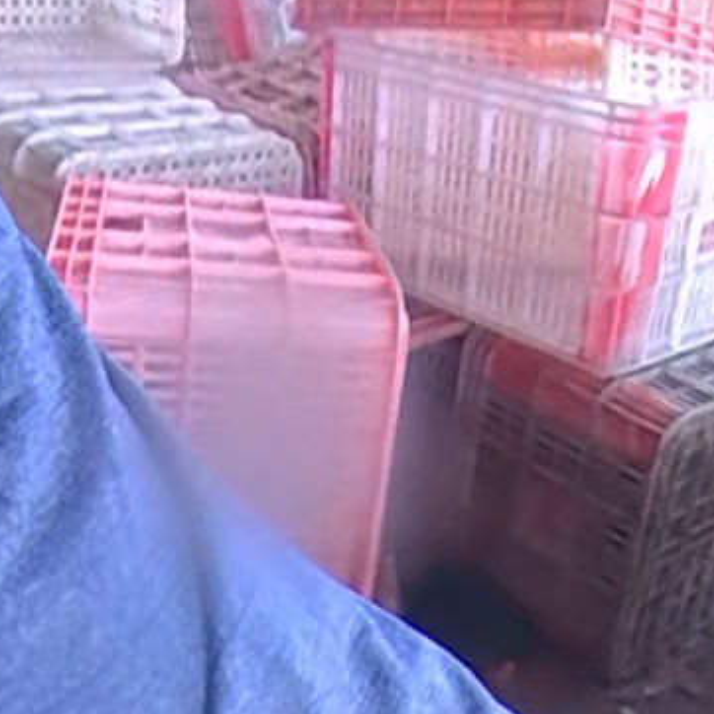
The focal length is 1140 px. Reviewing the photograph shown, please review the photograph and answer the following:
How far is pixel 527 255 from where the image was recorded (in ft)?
4.047

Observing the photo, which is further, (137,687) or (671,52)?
(671,52)

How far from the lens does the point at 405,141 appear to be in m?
1.328

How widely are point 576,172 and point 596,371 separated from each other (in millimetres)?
217

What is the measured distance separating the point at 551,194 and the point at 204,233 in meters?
0.373

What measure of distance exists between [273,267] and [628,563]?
1.702 ft

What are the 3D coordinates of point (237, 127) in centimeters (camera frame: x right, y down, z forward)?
(-14.5, -28.2, 141.5)

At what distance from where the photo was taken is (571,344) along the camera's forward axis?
47.89 inches

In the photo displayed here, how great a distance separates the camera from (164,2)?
158.2 centimetres

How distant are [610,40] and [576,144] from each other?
10.7 centimetres

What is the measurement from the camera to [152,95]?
1540 mm

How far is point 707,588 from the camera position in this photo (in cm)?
136.6

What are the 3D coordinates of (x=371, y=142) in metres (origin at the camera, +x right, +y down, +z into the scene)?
(0.018, -0.256, 1.363)

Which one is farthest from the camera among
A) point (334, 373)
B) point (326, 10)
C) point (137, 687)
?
point (326, 10)

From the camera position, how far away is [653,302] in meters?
1.220

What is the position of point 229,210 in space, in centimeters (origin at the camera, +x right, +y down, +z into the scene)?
(-12.2, -14.3, 111.9)

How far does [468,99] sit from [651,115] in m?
0.211

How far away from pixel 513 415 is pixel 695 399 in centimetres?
20.8

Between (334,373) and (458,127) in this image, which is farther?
(458,127)

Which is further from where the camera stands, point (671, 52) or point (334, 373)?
point (671, 52)

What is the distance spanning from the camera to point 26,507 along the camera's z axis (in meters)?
0.235

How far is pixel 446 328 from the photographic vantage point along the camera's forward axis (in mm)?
1357

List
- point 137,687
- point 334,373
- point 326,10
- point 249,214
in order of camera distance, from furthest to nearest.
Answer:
point 326,10
point 249,214
point 334,373
point 137,687
